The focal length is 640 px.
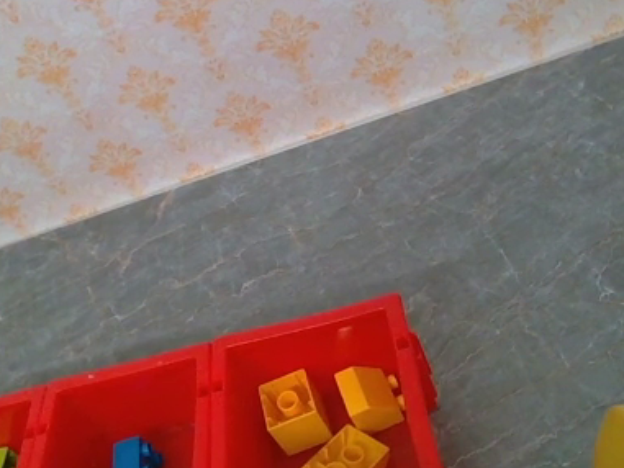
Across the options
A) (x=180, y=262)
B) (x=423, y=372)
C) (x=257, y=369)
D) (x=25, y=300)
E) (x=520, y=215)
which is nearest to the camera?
(x=423, y=372)

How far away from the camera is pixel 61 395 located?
0.417 meters

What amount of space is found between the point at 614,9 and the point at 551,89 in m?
0.108

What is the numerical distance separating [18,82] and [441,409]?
1.516 feet

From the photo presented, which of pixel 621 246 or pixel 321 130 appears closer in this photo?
pixel 621 246

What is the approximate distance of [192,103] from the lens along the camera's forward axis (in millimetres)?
609

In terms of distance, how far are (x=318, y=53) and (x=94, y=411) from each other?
0.361 m

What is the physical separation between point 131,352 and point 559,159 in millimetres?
374

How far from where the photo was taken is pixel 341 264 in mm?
511

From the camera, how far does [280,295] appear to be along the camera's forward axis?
1.679 ft

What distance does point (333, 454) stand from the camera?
1.290 feet

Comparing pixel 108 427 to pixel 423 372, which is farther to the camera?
pixel 108 427

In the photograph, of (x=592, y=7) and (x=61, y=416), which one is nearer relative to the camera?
(x=61, y=416)

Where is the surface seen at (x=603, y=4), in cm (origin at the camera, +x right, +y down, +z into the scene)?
(26.3, -20.9, 58.1)

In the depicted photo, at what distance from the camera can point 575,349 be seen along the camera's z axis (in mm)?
409

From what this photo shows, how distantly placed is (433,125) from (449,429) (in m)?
0.282

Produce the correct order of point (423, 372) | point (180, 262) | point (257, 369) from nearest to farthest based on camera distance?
point (423, 372) < point (257, 369) < point (180, 262)

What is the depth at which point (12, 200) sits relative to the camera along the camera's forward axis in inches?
26.39

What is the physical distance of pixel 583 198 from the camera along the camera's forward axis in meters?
0.476

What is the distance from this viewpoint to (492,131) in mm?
550

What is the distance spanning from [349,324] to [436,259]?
0.418 feet

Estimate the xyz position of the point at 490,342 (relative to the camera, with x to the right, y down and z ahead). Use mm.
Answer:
(116, 70, 429)

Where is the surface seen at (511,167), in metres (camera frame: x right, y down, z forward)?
(0.158, -0.053, 0.518)
